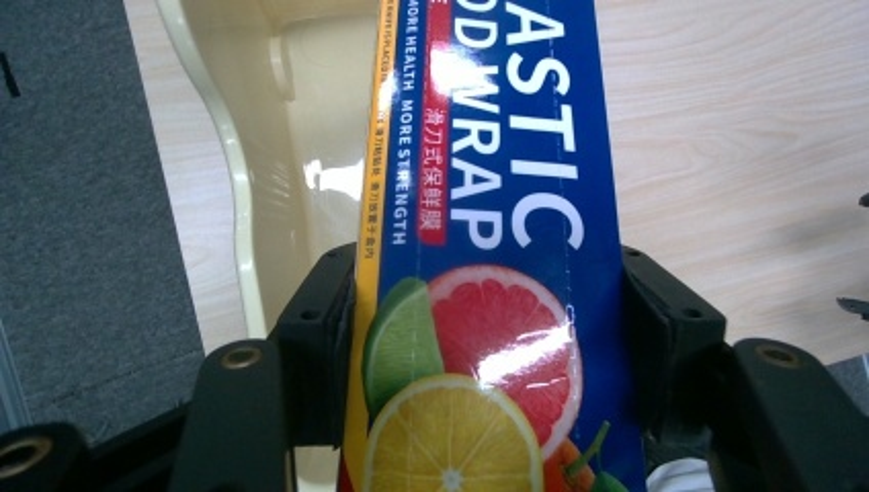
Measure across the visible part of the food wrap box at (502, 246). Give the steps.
Physical size ≈ 5.3 cm
Endpoints: (359, 246), (619, 246)
Size in the image = 619 − 359 = 260 px
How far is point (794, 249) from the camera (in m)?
0.458
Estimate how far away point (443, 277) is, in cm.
8.4
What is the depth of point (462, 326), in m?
0.081
